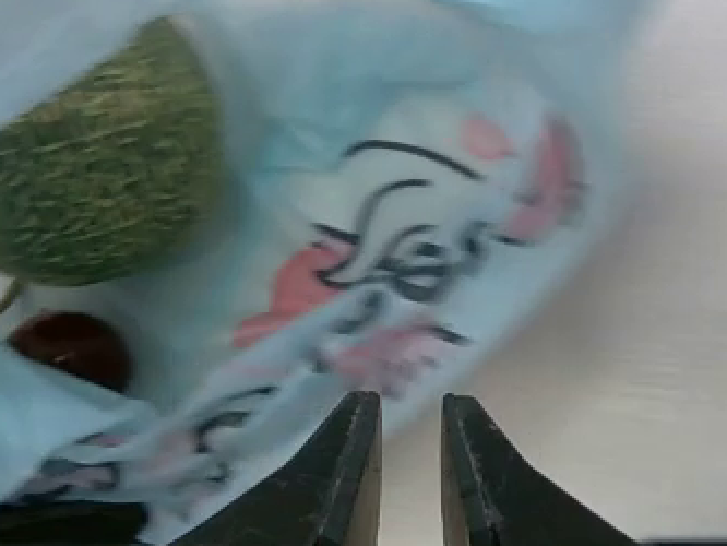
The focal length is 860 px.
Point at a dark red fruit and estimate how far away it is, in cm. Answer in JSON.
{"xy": [75, 343], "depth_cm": 32.1}
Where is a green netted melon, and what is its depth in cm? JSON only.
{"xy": [79, 195], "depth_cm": 28.6}
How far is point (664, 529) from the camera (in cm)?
31.4
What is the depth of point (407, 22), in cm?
32.5
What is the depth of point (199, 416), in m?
0.278
